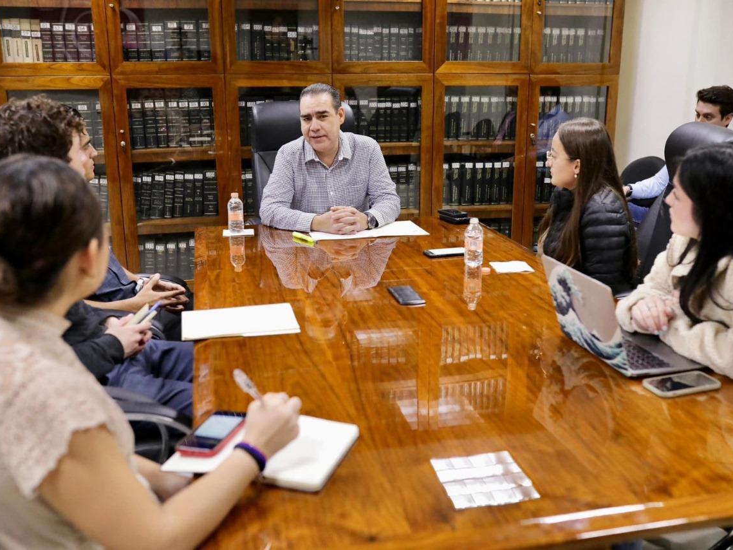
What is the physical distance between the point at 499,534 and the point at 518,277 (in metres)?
1.35

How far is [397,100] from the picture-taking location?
4228 mm

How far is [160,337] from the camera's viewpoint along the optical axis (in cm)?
232

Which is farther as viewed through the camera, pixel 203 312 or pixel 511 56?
pixel 511 56

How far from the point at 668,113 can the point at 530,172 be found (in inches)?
38.2

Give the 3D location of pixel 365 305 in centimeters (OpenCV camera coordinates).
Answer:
(0, 8, 195)

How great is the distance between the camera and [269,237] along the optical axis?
2872 millimetres

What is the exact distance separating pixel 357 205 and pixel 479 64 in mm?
1511

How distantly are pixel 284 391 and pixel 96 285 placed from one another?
52 cm

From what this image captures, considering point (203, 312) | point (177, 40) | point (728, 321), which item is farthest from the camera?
point (177, 40)

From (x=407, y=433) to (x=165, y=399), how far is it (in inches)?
30.6

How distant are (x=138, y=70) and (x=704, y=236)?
3198 mm

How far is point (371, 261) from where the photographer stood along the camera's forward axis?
2.43 m

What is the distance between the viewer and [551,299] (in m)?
2.00

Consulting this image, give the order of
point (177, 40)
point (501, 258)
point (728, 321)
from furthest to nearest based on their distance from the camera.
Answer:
point (177, 40)
point (501, 258)
point (728, 321)

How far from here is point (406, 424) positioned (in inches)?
50.3

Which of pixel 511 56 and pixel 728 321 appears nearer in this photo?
pixel 728 321

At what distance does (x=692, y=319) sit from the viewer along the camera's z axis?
1.55 metres

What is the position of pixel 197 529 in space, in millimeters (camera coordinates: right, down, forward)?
(-221, 334, 933)

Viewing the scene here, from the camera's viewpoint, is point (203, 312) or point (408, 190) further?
point (408, 190)

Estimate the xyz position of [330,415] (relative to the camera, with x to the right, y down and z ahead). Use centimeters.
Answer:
(-7, 26, 131)

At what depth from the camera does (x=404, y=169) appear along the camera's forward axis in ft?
14.3

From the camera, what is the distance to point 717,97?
11.9 ft
